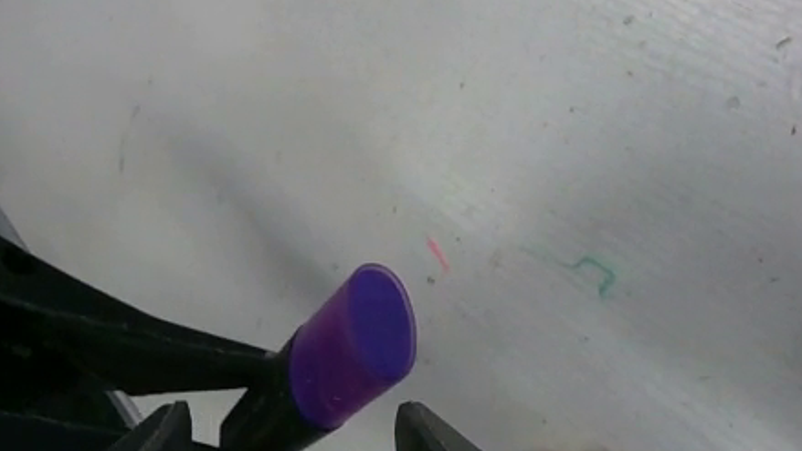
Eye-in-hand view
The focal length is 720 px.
> Left of the end effector or right of it, where's the purple cap @ (351, 353)?
right
> Give the depth of the purple cap @ (351, 353) relative to the camera. I need it in mm. Leave out the unit.
145
